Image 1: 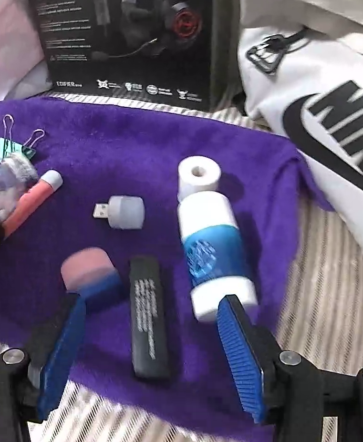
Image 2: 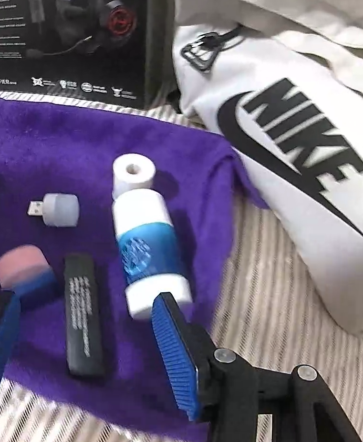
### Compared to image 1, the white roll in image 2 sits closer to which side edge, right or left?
Left

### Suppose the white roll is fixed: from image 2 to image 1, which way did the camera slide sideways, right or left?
Left

